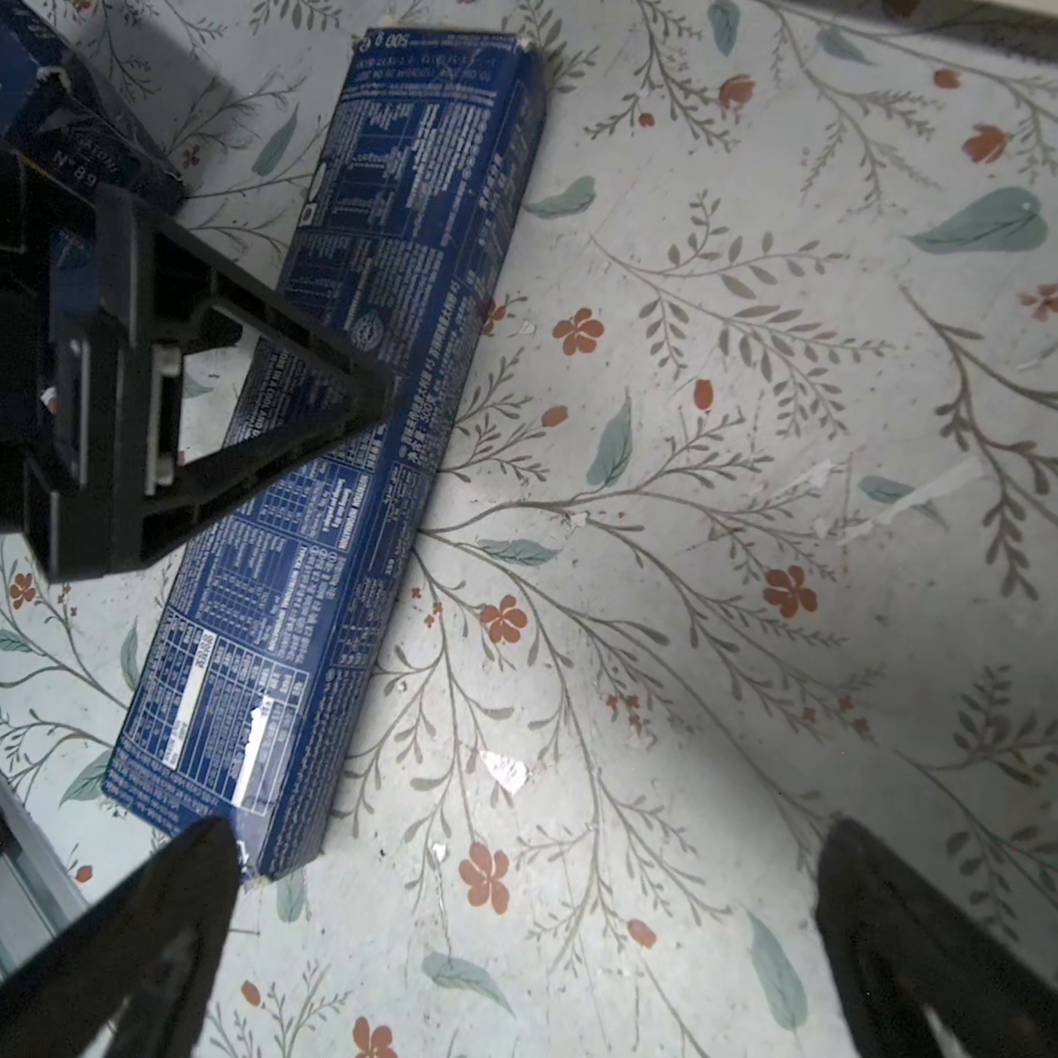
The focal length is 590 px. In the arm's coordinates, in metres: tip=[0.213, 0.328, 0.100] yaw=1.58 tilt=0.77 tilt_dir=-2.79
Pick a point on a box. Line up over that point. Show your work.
Box: pixel (271, 626)
Where the gripper would land: (625, 777)
Error right in the picture ≈ -0.103 m
Error up in the picture ≈ 0.040 m
Picture right, in the arm's axes = (cos(yaw), sin(yaw)) = (cos(1.58), sin(1.58)) = (-0.009, 1.000)
Picture up, in the arm's axes = (-sin(yaw), cos(yaw)) = (-1.000, -0.009)
Move = error right × picture right + error up × picture up = -0.103 × (-0.009, 1.000) + 0.040 × (-1.000, -0.009) = (-0.039, -0.103) m
New position = tip + move = (0.213, 0.328) + (-0.039, -0.103) = (0.174, 0.225) m
Distance to move = √((-0.039)² + (-0.103)²) = 0.110 m
Lined up already (within 0.02 m)? 0.110 ≥ 0.02, so no
